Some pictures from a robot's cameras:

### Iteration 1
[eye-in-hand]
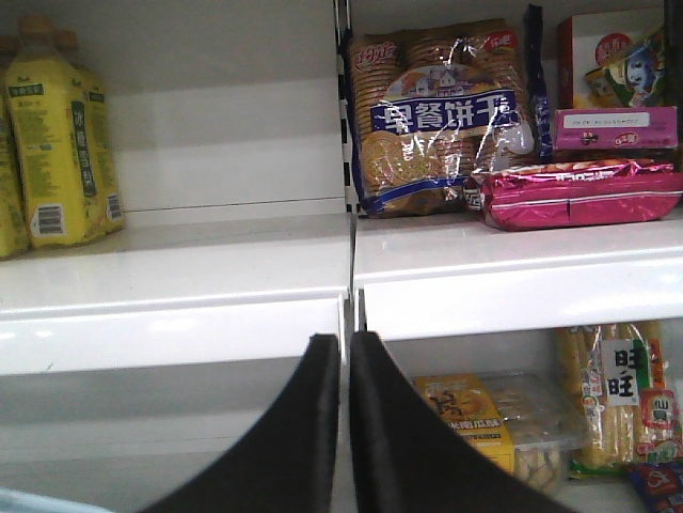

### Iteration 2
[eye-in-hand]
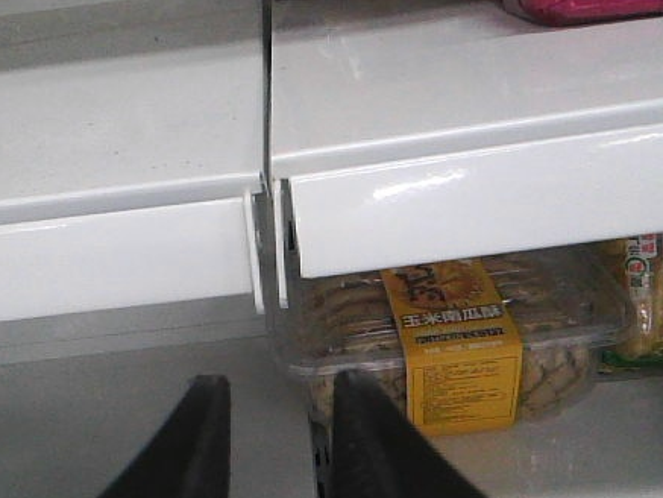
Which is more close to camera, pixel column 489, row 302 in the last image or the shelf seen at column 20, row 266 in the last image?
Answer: the shelf seen at column 20, row 266 in the last image
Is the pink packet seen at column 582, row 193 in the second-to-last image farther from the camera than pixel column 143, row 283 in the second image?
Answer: yes
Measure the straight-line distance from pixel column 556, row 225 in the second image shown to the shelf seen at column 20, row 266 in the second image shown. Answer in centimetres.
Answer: 15.3cm
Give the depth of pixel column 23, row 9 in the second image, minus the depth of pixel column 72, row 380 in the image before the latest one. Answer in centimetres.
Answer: -16.0cm
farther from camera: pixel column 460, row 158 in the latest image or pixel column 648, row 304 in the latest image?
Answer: pixel column 648, row 304 in the latest image
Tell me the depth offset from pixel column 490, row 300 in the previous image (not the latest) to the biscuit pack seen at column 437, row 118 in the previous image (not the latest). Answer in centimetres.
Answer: 24.6cm
